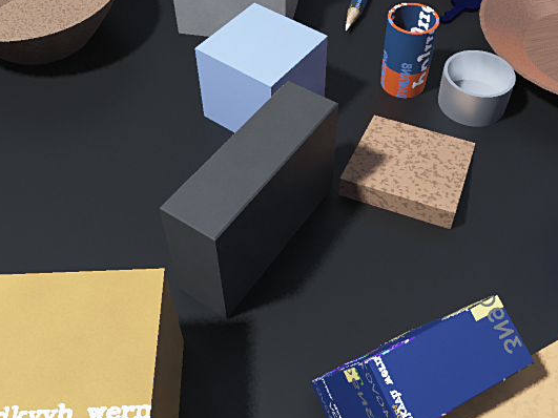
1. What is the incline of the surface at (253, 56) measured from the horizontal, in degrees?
0
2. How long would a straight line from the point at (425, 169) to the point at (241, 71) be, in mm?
115
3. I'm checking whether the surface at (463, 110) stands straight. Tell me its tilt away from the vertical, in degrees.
1
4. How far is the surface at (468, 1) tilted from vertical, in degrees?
89
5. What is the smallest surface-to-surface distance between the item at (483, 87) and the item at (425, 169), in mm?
13
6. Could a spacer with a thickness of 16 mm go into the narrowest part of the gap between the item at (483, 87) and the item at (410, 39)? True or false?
False.
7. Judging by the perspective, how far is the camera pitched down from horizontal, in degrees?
53
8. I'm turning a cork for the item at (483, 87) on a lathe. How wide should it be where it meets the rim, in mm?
38
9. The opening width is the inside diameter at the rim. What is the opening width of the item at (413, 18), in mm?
27
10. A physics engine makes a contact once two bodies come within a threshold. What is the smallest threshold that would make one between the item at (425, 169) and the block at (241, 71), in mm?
32
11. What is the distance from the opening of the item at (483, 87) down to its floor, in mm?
22
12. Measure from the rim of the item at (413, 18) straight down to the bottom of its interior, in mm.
47
